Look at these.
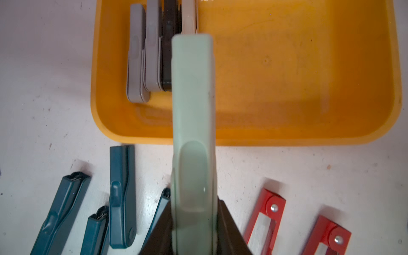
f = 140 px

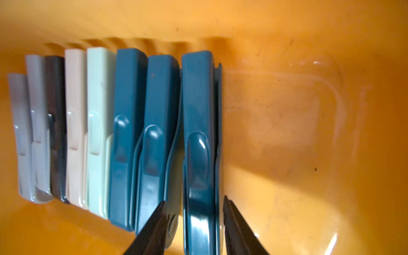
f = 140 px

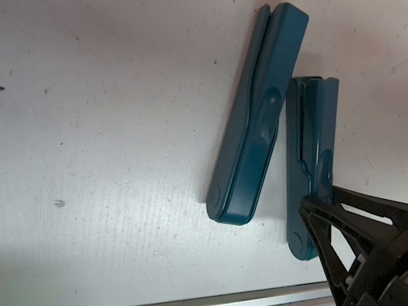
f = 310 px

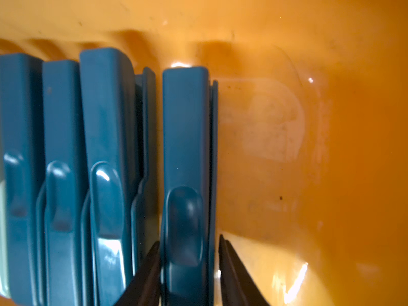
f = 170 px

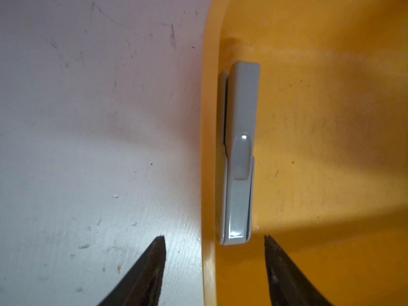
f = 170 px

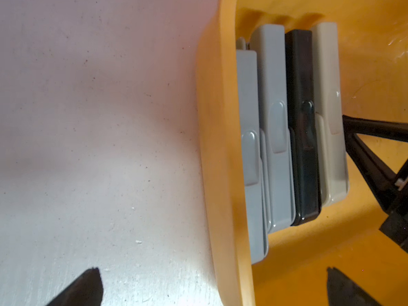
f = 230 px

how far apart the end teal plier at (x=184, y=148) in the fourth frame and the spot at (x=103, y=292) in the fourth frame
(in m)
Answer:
About 0.082 meters.
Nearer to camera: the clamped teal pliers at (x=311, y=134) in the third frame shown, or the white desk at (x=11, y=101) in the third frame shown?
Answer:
The white desk.
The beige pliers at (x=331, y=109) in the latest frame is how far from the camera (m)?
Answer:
About 0.181 meters.
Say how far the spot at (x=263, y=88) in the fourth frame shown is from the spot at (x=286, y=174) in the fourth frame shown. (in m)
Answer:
About 0.047 meters.
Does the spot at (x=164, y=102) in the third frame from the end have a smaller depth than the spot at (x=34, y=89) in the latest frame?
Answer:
Yes.
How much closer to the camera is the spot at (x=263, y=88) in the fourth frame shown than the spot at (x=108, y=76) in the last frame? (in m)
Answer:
0.049 meters.
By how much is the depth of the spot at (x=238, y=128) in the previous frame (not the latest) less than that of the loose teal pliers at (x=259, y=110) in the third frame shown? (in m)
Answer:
0.075 meters.
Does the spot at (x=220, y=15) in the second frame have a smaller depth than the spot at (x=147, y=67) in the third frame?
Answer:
Yes.
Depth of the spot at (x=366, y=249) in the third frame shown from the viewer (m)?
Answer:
About 0.174 meters.
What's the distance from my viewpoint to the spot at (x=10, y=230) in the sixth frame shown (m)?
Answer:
About 0.130 meters.
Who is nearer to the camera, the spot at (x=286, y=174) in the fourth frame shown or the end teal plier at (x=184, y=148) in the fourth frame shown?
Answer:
The end teal plier at (x=184, y=148) in the fourth frame shown.
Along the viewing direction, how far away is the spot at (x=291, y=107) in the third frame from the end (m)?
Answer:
About 0.097 meters.
